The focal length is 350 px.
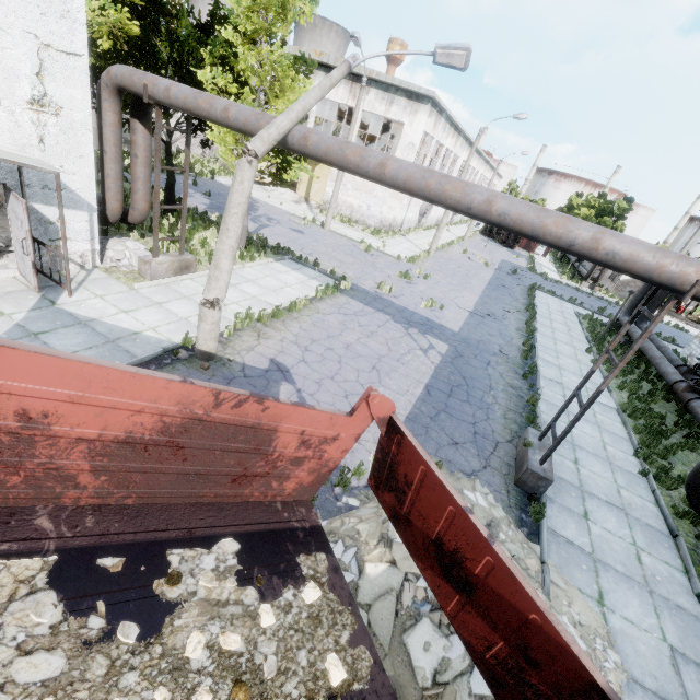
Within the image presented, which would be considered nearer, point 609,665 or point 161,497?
point 161,497

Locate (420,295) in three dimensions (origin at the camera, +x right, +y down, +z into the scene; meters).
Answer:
(3.63, -2.79, 18.02)

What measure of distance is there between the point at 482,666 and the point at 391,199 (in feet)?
96.0

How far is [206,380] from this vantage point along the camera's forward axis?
25.9 feet

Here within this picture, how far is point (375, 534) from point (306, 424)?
8.75 ft

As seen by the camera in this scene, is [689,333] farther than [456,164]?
No

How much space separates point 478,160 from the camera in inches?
1964

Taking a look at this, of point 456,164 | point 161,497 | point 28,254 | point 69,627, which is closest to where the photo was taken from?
point 69,627

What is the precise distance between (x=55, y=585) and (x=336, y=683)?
2.20 m

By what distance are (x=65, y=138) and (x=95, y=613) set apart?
35.9 ft

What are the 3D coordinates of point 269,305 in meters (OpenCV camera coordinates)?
(-2.76, -1.52, 12.00)

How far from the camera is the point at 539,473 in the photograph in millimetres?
7598

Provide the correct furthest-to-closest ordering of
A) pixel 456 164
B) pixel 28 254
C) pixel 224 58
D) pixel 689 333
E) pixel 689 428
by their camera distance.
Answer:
1. pixel 456 164
2. pixel 689 333
3. pixel 689 428
4. pixel 224 58
5. pixel 28 254

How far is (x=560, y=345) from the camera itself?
17.9 m

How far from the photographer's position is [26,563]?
91.3 inches

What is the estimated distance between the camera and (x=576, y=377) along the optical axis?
48.2ft

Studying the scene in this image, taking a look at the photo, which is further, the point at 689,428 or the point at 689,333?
the point at 689,333

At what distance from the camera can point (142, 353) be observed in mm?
8023

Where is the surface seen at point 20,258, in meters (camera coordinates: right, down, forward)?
(-8.27, -2.29, 8.77)

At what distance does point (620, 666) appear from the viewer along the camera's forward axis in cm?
517

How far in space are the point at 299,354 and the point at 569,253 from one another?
675cm

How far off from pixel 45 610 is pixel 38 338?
7.37 m

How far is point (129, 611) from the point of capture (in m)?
2.46
